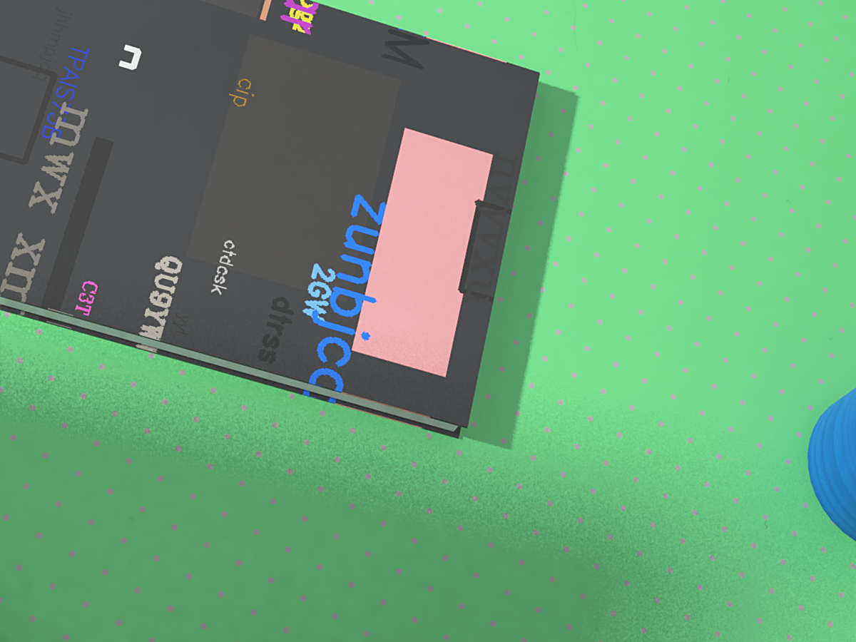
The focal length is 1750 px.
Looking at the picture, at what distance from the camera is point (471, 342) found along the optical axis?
0.53 meters

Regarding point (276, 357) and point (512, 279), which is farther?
point (512, 279)

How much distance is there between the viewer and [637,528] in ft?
1.76

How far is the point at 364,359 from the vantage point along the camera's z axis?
52.3cm

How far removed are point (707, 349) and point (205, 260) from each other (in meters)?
0.17

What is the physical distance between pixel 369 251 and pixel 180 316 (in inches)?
2.46

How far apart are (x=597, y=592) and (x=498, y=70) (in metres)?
0.17

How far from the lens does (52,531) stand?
493 millimetres

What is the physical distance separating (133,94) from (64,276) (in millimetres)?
65

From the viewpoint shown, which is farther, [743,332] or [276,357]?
[743,332]

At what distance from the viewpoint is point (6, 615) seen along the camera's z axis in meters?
0.48

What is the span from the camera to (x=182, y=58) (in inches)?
21.48

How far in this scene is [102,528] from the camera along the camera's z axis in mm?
496

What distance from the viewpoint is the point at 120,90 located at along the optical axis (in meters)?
0.54

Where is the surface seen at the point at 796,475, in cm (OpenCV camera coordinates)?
(11.7, 4.9, 55.6)

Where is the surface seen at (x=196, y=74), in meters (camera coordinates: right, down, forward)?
(-0.072, -0.077, 0.545)

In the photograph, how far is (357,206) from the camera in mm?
541

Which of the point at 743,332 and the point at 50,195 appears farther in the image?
the point at 743,332

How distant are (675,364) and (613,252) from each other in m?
0.04

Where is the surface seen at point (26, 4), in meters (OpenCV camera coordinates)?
(-0.124, -0.098, 0.539)

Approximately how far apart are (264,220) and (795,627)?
0.20 meters
